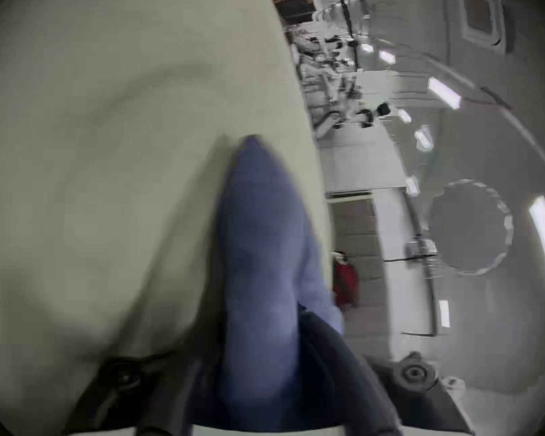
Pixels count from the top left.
Operator: How much is the distance from the spot at (345, 282) to the spot at (347, 104) in centimeters? Digits only.
Robot: 207
Operator: Between the spot at (328, 204) and the spot at (394, 175), which is further from where the shot was taken?
Robot: spot at (394, 175)
Operator: Give me the range from the camera to the spot at (412, 225). Report lengths in centimeters. Digits only.
Robot: 631
Operator: In this image, is the spot at (369, 161) over 200 cm away from the camera? (Y/N)
Robot: Y
Operator: Check which of the spot at (347, 104) and the spot at (347, 296) is farther from the camera.
Robot: spot at (347, 104)
